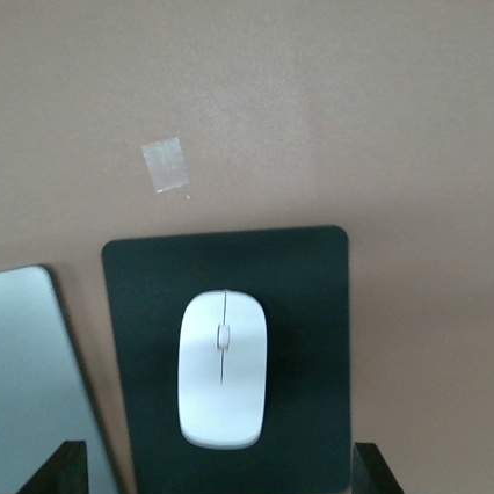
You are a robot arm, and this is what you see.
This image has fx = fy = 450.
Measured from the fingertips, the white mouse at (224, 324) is 13.3 centimeters away.
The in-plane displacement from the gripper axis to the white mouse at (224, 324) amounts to 0.6 centimeters left and 2.4 centimeters up.
